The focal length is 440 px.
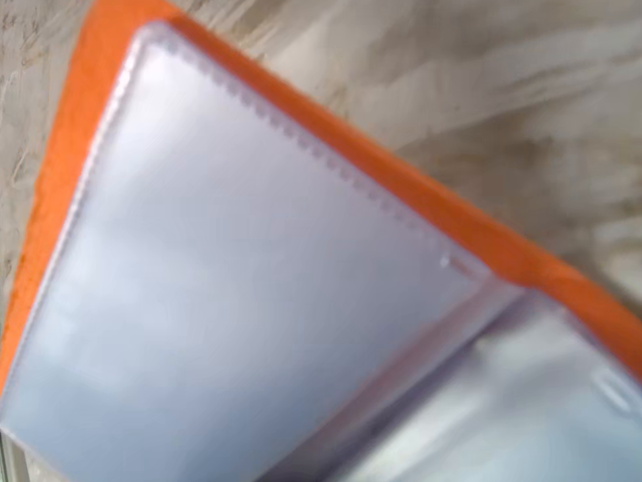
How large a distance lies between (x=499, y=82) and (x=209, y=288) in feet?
0.198

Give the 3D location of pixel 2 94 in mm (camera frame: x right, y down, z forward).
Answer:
(-289, -126, 359)

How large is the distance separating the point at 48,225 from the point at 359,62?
75mm

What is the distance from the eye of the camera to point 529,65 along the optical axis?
0.085 metres

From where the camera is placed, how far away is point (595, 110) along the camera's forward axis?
3.09 inches

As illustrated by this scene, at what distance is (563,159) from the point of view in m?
0.080

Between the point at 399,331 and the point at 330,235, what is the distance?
0.016 metres

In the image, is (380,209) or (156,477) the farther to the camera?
(156,477)

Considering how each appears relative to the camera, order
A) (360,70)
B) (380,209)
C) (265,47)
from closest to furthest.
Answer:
(380,209), (360,70), (265,47)

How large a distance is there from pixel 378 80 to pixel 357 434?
69mm

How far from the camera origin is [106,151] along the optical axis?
60 mm

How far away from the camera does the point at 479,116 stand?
0.292 ft

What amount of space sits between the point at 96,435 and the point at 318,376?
1.93 inches

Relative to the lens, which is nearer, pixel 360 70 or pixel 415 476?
pixel 415 476

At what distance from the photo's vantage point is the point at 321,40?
0.116 meters

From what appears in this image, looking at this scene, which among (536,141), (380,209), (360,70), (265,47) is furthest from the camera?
(265,47)

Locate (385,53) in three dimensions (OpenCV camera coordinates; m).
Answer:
(0.012, -0.037, 0.104)

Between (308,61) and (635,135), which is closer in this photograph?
(635,135)

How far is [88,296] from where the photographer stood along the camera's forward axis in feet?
0.230

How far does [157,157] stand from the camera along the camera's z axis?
0.060 m

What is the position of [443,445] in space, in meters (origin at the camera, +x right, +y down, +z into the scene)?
(0.018, 0.029, 0.071)

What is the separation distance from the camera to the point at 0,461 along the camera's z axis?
0.770 ft
